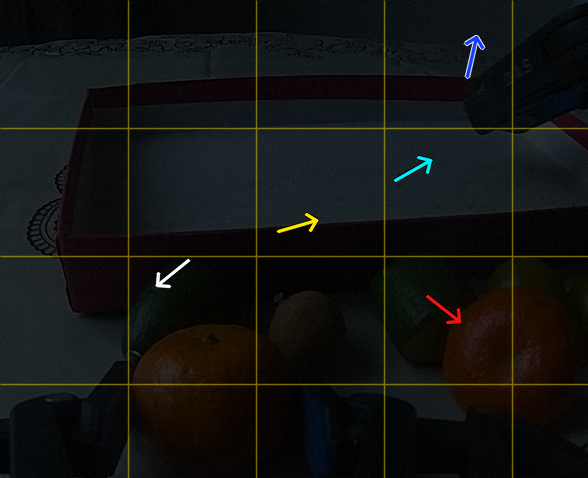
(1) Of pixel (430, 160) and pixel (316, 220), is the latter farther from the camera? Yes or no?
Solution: no
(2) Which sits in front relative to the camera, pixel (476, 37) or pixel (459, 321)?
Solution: pixel (459, 321)
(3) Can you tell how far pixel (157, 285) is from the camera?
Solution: approx. 17.0cm
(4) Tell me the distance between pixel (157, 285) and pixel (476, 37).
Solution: approx. 117.5cm
